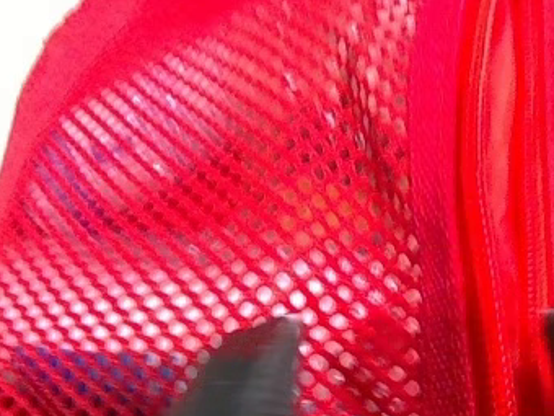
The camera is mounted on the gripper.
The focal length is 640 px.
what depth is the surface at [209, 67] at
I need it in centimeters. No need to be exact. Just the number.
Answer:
14
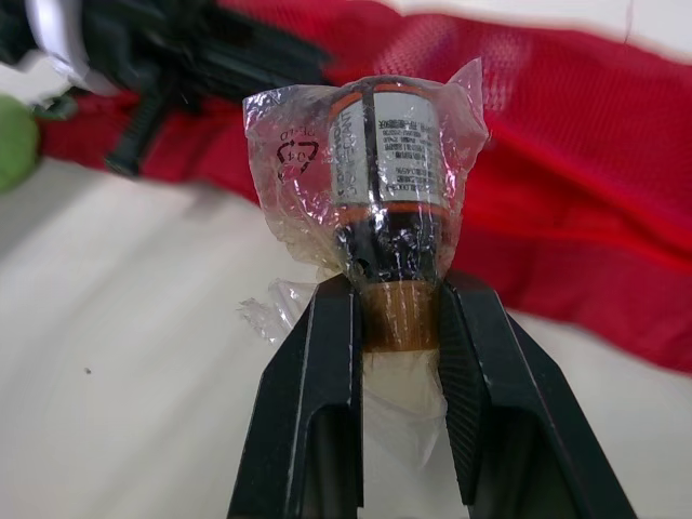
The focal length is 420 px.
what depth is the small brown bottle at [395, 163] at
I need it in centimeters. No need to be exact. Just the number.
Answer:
9
